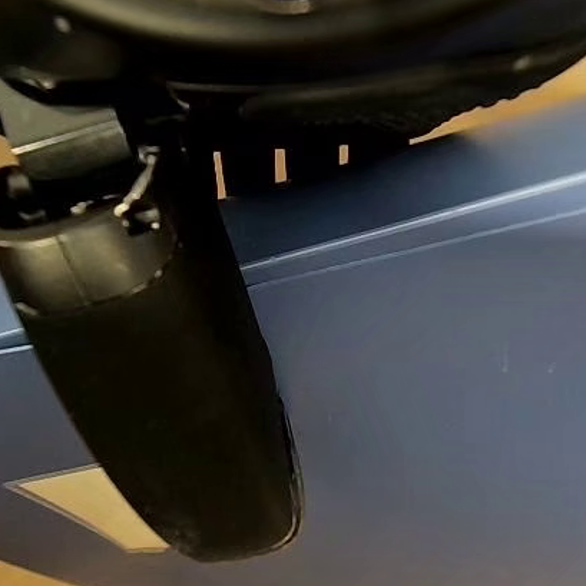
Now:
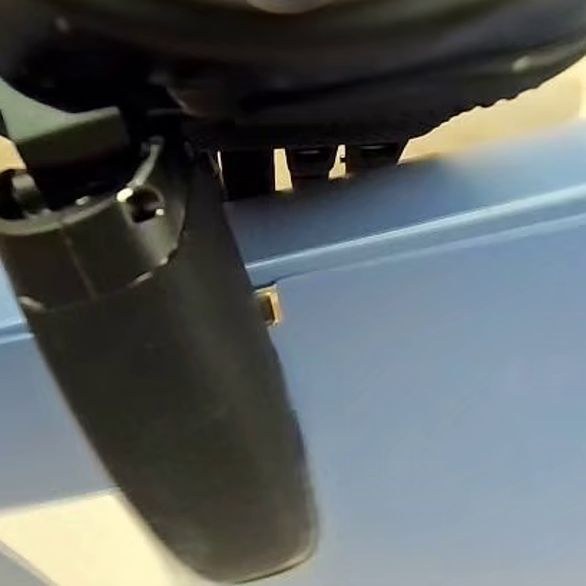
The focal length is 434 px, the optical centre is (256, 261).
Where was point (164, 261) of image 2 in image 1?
moved
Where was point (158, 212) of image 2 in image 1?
moved
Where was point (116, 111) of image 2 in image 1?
on the gripper
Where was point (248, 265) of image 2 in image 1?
moved
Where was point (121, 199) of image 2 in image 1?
moved
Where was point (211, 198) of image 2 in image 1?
on the gripper
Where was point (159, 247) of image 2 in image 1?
moved
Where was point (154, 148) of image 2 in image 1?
on the gripper
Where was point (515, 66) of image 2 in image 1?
on the gripper
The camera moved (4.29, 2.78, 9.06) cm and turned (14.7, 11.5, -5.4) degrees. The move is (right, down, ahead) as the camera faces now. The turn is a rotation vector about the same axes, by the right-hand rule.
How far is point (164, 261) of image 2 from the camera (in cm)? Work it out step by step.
In image 1: it moved, so can't triangulate
Estimated depth ≈ 6.4 cm
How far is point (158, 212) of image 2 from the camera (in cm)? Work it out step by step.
In image 1: it moved, so can't triangulate
Estimated depth ≈ 6.4 cm
